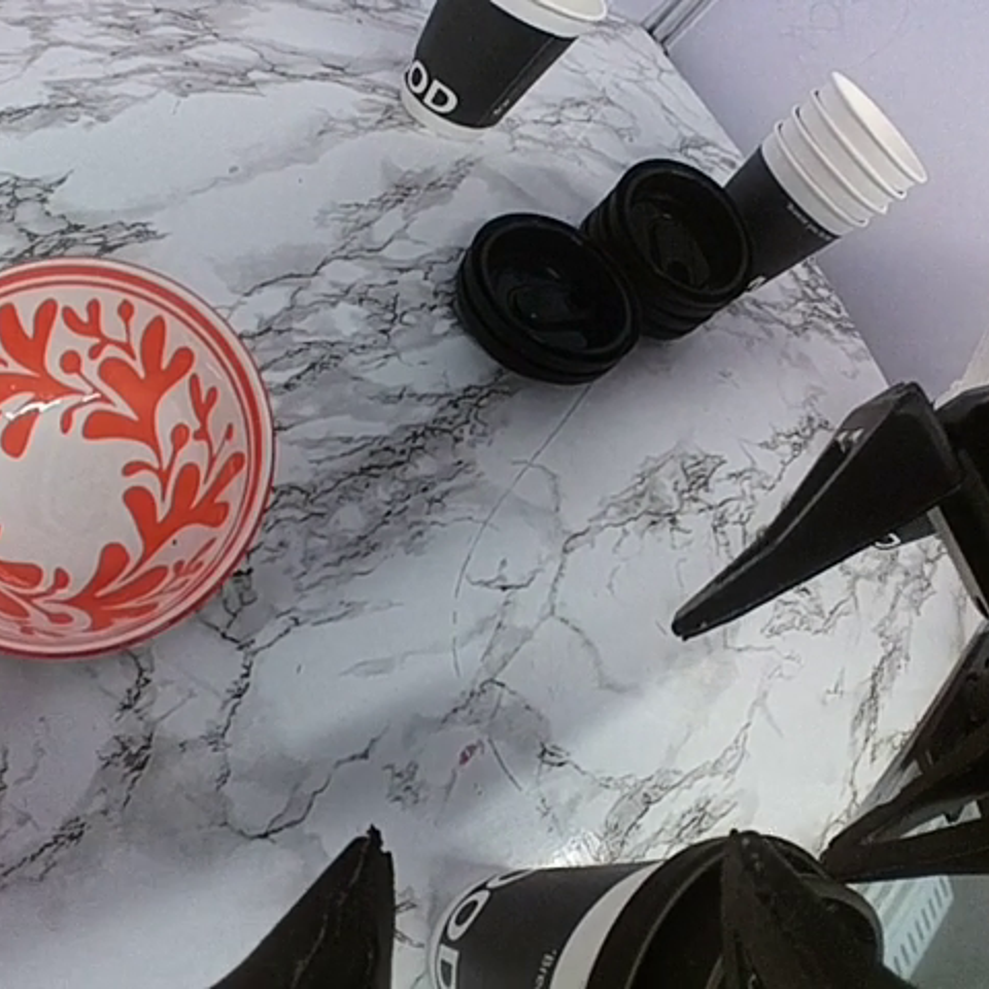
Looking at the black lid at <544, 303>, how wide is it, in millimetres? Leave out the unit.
86

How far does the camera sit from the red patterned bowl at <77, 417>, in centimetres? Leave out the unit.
18.5

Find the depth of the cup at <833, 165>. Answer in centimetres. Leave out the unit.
35.1

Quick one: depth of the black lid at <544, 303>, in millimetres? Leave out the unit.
323

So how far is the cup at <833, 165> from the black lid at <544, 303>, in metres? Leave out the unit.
0.199

